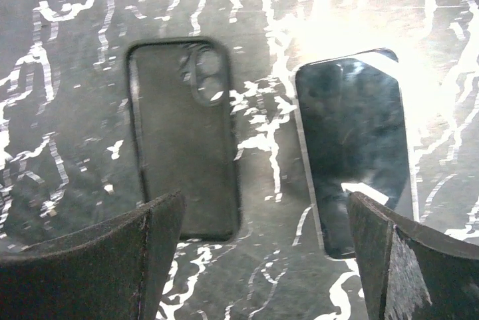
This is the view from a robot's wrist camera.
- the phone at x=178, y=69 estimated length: 152 millimeters
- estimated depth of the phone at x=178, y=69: 205 millimeters
